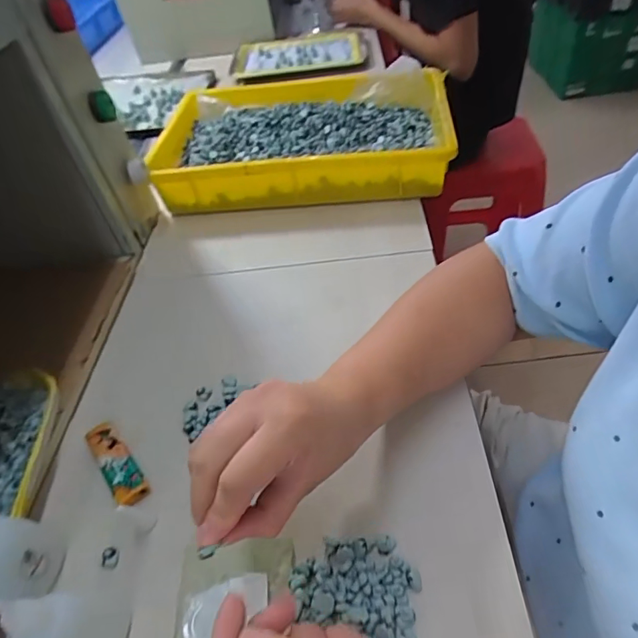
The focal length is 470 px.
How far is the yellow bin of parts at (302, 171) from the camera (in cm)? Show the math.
Endpoints: (144, 159), (457, 138)
Physical size ≈ 41.2 cm
Apparent size = √((457 − 144)² + (159 − 138)²) = 314 px
Distance = focal length × physical size ÷ apparent size = 470 × 41.2 ÷ 314 = 61.7 cm
